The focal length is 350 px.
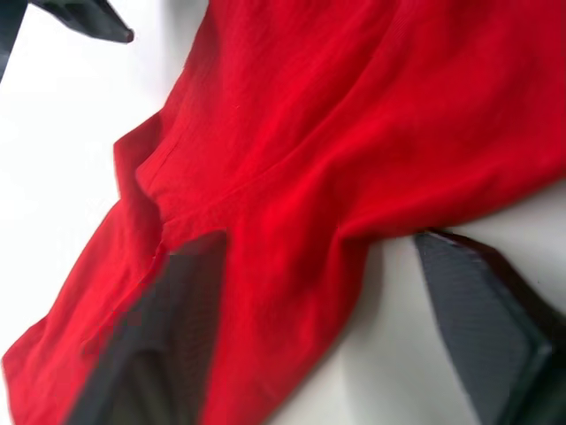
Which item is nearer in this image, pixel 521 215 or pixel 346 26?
pixel 521 215

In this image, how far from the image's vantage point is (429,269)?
0.087 metres

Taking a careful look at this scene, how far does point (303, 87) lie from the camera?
0.118 m

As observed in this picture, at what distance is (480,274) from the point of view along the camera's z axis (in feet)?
0.222

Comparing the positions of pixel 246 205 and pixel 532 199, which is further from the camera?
pixel 246 205

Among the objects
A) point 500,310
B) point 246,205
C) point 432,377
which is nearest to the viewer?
point 500,310

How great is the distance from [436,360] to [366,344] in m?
0.019

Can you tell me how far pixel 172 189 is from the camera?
0.530 ft

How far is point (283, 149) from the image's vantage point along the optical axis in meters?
0.121

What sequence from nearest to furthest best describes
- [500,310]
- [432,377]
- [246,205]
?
[500,310]
[432,377]
[246,205]

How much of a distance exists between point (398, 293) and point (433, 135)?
0.042m

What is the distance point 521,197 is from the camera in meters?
0.078

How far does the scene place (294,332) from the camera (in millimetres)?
109

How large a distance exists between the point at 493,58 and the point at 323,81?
0.163 ft

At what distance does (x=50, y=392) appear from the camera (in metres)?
0.185

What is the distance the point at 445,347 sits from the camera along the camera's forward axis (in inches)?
3.30

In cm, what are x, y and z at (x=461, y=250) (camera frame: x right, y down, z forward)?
(3.8, 0.8, 7.4)

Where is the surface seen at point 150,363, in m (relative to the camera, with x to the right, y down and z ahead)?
(-0.022, 0.025, 0.057)

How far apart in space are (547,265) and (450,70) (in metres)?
0.050

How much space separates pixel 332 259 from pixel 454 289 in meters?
0.035

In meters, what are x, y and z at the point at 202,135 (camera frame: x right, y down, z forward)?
(-0.035, -0.033, 0.153)
